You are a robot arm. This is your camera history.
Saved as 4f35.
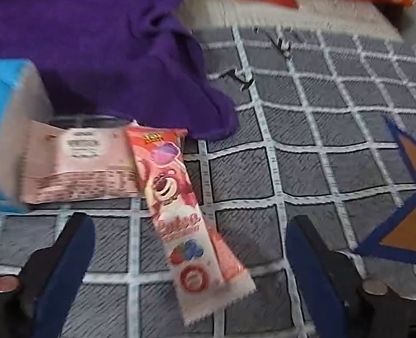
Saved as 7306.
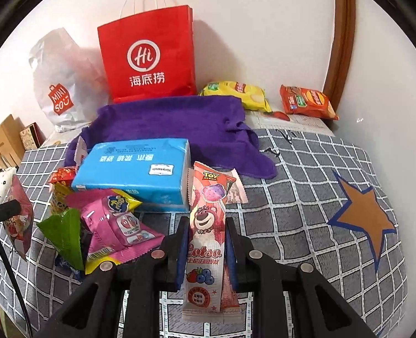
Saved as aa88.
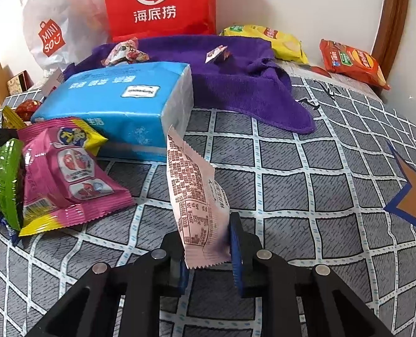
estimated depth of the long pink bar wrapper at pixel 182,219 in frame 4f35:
0.165 m
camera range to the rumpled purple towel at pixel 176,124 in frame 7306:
0.354 m
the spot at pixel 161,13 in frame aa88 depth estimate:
0.284 m
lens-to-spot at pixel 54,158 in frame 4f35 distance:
0.180 m
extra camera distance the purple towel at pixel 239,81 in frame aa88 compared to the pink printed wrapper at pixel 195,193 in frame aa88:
0.084 m
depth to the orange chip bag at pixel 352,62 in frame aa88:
0.299 m
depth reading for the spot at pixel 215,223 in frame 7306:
0.103 m
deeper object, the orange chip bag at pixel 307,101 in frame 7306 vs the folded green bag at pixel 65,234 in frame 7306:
the orange chip bag
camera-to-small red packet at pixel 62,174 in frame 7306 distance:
0.188 m
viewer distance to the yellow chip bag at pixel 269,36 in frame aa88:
0.316 m
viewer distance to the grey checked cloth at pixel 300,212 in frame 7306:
0.199 m
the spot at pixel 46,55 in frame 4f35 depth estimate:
0.259 m
